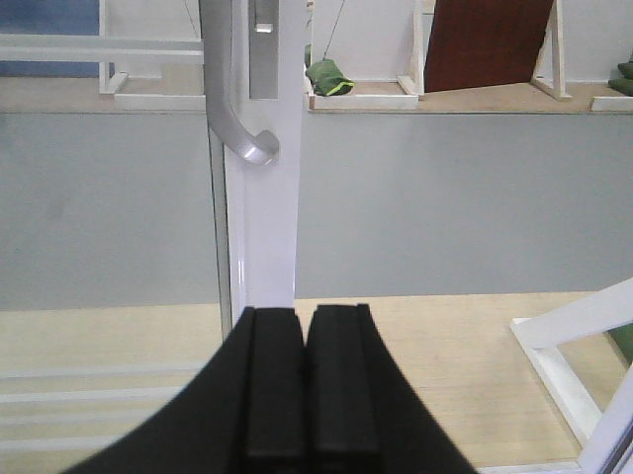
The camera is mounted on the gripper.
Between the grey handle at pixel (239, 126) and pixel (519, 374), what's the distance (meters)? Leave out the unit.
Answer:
1.059
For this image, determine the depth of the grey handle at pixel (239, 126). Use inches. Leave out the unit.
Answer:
16.4
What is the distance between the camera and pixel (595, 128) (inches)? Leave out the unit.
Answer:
105.9
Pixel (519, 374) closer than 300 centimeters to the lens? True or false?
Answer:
true
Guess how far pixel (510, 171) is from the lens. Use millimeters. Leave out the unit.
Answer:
2205
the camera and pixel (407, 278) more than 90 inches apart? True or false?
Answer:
false
